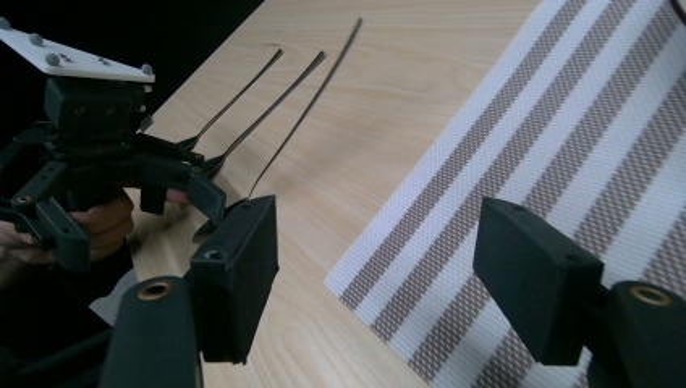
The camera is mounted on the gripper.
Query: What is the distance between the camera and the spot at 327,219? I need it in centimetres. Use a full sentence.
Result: In camera coordinates, the spot at 327,219 has a depth of 20.2 centimetres.
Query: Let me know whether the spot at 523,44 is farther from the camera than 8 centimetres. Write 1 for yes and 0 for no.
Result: 1
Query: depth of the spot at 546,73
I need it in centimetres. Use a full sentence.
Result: The spot at 546,73 has a depth from the camera of 17.7 centimetres.
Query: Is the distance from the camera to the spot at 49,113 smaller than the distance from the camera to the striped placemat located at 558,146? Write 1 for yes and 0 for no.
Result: 0
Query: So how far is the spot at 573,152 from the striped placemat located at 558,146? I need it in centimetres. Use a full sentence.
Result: The real-world distance between the spot at 573,152 and the striped placemat located at 558,146 is approximately 0.7 centimetres.
